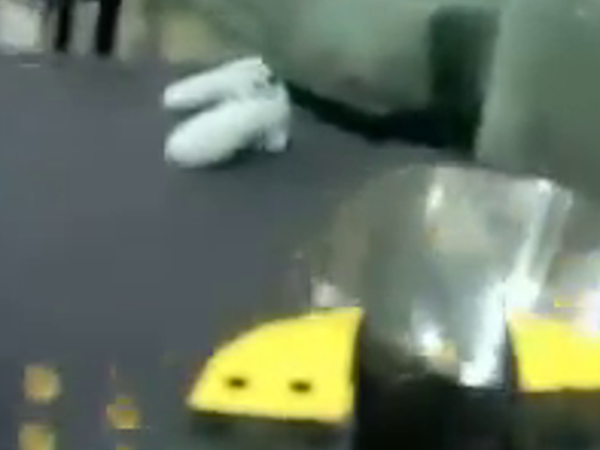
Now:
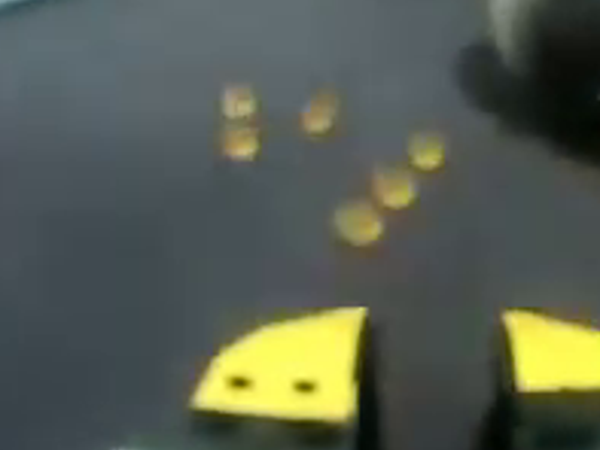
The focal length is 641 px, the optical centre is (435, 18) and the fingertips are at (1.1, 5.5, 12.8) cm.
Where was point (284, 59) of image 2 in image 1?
[129, 267]
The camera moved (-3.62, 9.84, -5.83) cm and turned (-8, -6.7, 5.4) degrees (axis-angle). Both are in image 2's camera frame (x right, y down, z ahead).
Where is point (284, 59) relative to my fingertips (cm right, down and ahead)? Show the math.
Match in image 1: (129, 267)
Lens distortion: too large to triangulate
Depth ≈ 36.5 cm
Right of the camera ≈ -8.8 cm
Down from the camera ≈ 2.4 cm
From the fingertips = (right, down, depth) - fingertips = (-8.8, 2.4, 36.5) - (1.1, 5.5, 12.8) = (-9.9, -3.1, 23.7) cm
Between the fingers? no
